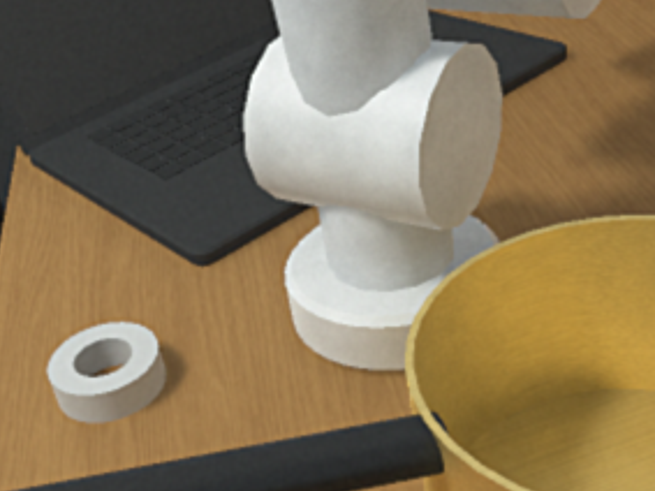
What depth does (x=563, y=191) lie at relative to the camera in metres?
0.66

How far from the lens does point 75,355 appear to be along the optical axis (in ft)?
1.81

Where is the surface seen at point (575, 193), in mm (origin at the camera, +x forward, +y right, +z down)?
(651, 148, -31)

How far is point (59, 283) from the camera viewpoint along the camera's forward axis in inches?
25.52

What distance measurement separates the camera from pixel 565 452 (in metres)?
0.47

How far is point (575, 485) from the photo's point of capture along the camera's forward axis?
1.488ft

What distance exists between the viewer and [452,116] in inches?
19.02

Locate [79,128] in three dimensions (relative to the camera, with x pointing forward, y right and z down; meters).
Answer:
(0.805, -0.191, -0.090)

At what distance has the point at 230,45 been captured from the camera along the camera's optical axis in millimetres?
883

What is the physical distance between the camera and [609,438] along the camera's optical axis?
0.47m

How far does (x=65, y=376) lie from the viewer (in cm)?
53.8
